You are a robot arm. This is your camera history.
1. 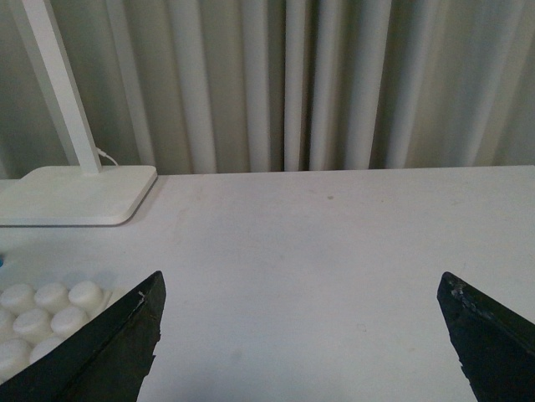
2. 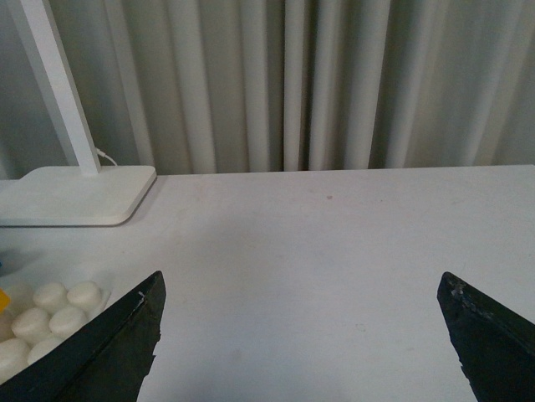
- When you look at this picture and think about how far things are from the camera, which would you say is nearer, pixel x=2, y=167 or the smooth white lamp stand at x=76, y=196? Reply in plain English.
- The smooth white lamp stand at x=76, y=196.
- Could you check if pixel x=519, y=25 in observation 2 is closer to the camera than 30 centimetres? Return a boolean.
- false
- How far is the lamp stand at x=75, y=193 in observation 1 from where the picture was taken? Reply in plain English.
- Estimated at 48.7 centimetres.
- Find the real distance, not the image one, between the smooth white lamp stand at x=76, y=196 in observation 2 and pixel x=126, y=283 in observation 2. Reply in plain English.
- Straight line: 20.3 centimetres.
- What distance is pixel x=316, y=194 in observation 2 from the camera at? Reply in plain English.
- It's roughly 50.4 centimetres from the lens.
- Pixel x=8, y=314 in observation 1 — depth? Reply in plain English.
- Roughly 28.6 centimetres.
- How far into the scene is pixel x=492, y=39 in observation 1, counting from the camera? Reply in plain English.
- Somewhere near 50.6 centimetres.
